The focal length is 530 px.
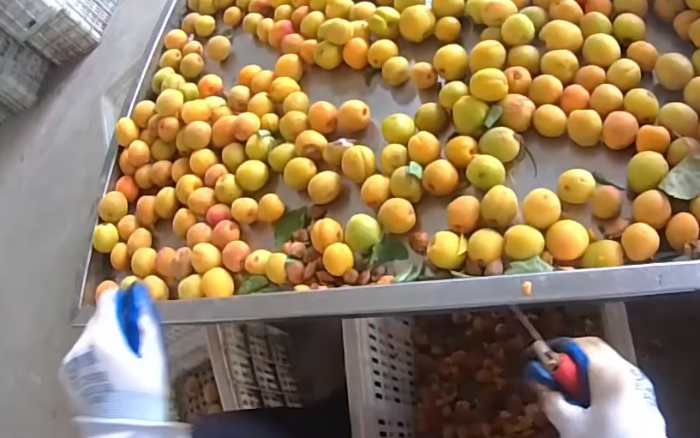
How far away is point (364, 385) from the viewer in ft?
2.15

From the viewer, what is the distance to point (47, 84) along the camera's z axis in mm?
1997

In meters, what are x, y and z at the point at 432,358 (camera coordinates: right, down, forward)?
(0.132, 0.227, 0.830)

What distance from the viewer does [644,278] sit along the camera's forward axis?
38.4cm

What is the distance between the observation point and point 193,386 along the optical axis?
1058mm

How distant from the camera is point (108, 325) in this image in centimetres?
36.2

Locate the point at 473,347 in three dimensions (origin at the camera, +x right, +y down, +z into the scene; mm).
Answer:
(198, 209, 821)

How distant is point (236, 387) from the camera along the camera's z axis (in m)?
0.77

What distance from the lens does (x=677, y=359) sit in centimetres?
68.8

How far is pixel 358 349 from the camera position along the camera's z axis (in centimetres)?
67.9

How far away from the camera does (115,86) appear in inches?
48.22

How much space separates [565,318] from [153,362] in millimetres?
612

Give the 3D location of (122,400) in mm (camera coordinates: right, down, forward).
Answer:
(-175, 126, 349)
